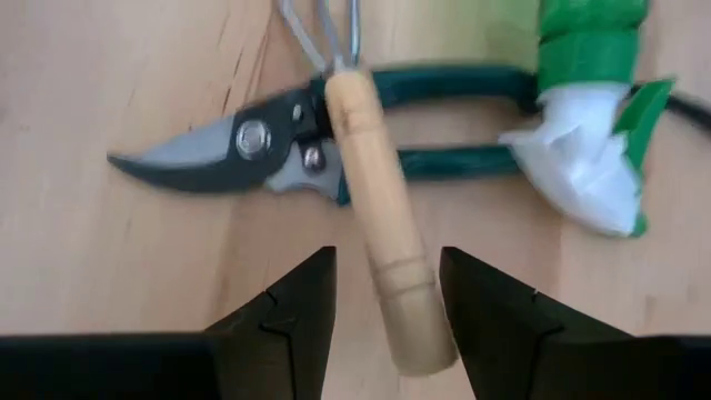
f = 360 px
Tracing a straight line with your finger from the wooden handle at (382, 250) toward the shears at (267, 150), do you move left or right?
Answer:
left
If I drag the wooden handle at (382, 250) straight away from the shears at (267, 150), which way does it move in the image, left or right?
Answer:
right
